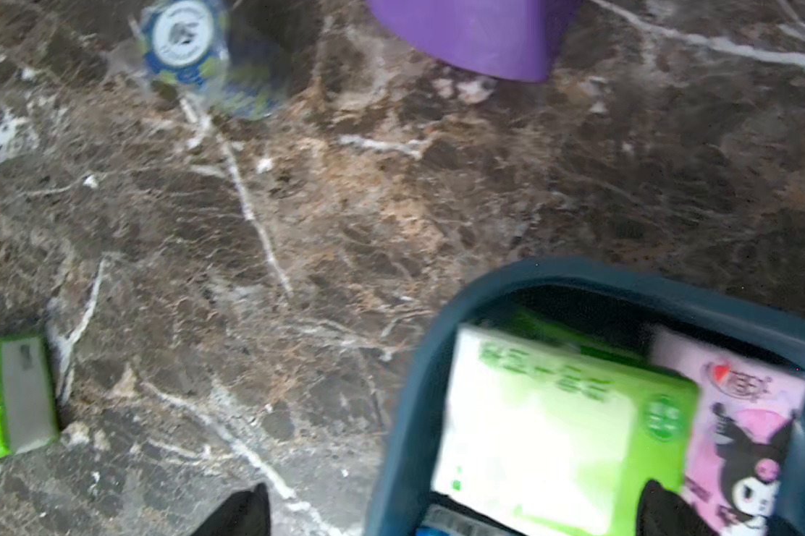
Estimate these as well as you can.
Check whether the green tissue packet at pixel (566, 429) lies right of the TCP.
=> yes
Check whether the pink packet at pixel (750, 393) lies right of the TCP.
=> yes
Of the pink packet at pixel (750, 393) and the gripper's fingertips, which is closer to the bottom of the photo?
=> The gripper's fingertips are nearer the bottom of the photo than the pink packet at pixel (750, 393).
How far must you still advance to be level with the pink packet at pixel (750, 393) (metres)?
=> It's 0.064 metres.
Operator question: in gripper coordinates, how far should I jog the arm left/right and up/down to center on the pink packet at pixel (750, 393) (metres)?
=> Shift 0.103 metres right and 0.032 metres down.
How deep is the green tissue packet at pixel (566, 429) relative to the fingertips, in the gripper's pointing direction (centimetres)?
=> Roughly 4.4 centimetres ahead of the tips.
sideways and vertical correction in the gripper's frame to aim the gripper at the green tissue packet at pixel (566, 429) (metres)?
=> Go 0.035 metres right and 0.027 metres down.
